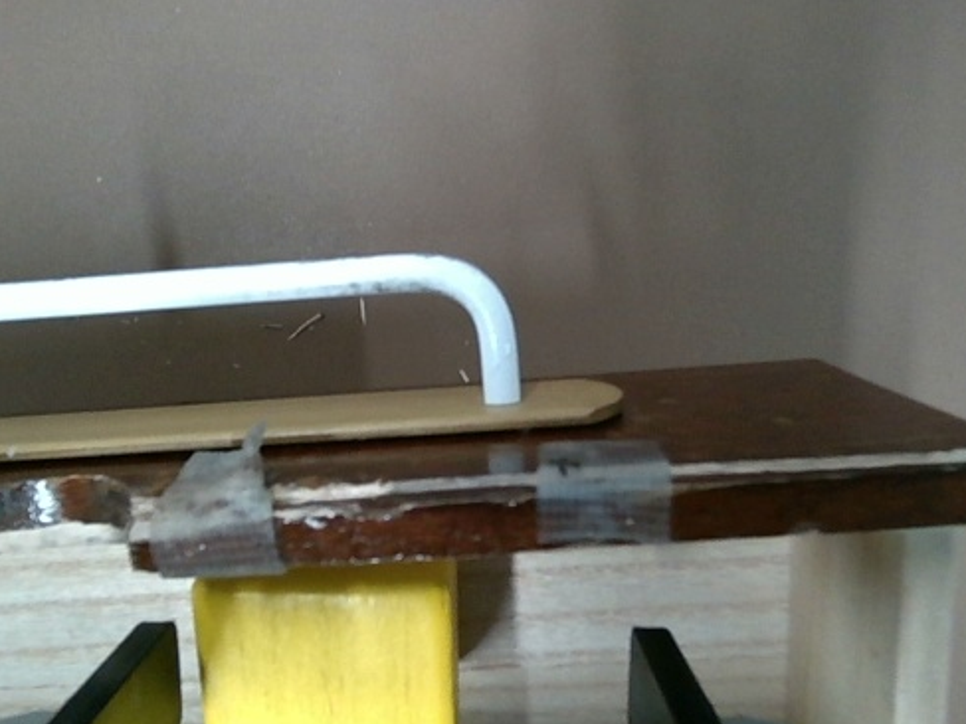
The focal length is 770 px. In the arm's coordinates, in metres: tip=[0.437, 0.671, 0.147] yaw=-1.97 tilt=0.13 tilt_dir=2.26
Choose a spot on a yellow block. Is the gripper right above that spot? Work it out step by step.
Yellow block: pixel (331, 681)
Where the gripper would land: (411, 645)
Gap right in the image: about -0.014 m
Gap up in the image: about 0.003 m
Image right, in the arm's axes = (cos(yaw), sin(yaw)) = (cos(-1.97), sin(-1.97)) = (-0.389, -0.921)
Image up, in the arm's axes = (-sin(yaw), cos(yaw)) = (0.921, -0.389)
Move = gap right * image right + gap up * image up = -0.014 * (-0.389, -0.921) + 0.003 * (0.921, -0.389) = (0.008, 0.012) m
Goal = tip + move = (0.437, 0.671) + (0.008, 0.012) = (0.445, 0.683) m
Length of the move = sqrt(0.008^2 + 0.012^2) = 0.014 m
Lined up (within 0.02 m)? 0.014 < 0.02, so yes
